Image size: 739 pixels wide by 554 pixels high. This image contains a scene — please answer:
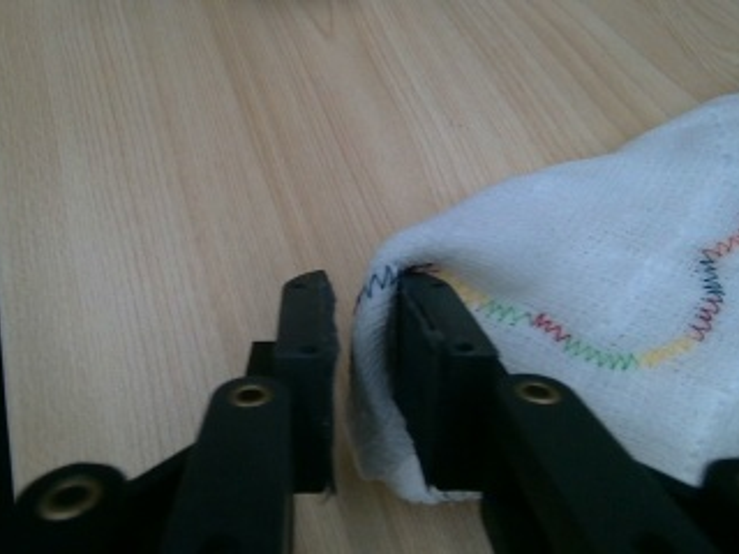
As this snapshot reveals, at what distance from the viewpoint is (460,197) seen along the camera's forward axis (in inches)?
6.59

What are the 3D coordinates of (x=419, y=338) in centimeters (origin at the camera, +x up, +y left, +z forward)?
(-1.0, -0.8, 8.5)

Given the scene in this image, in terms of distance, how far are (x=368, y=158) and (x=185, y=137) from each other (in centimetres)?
6.2

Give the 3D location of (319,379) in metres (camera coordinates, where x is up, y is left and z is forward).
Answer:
(-0.015, 0.008, 0.075)

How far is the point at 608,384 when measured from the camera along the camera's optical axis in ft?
0.361

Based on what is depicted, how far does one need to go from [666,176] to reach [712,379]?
0.251 feet

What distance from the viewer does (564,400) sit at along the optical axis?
0.071m

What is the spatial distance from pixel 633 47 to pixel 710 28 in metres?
0.038

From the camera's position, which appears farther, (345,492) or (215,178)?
(215,178)

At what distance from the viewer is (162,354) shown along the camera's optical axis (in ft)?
0.429

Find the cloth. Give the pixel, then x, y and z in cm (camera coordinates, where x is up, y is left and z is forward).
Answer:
(640, 266), at (0.3, -6.7, 13.1)

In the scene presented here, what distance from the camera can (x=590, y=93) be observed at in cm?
19.6

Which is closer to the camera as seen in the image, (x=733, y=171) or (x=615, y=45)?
(x=733, y=171)

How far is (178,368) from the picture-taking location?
0.130 m

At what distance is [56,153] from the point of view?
154 millimetres

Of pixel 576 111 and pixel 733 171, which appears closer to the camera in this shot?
pixel 733 171

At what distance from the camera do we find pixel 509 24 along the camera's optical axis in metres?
0.209

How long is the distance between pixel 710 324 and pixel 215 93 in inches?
6.32
